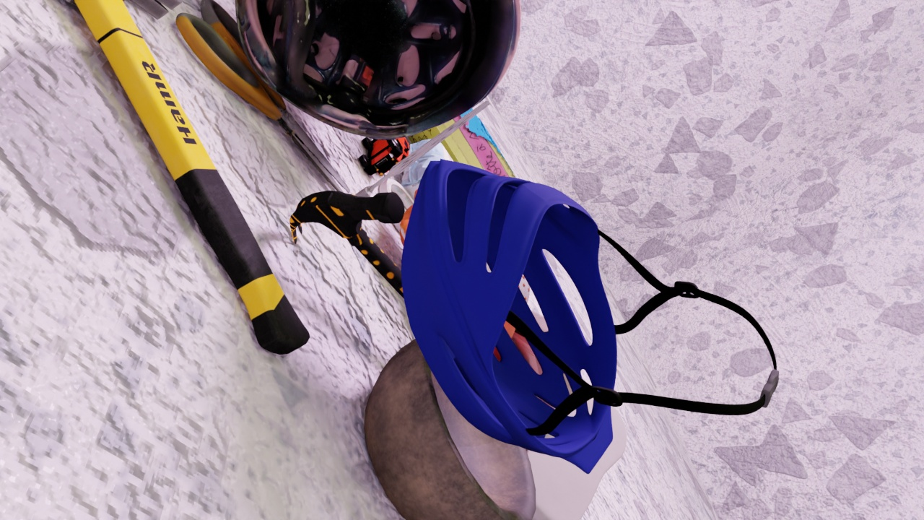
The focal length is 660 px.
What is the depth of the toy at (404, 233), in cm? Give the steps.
Edge pixels: (405, 209), (512, 338)
True size ≈ 18.6 cm
Apparent size = √((512 - 405)² + (338 - 209)²) = 168 px
Depth = focal length · true size / apparent size = 660 · 18.6 / 168 = 73.1 cm
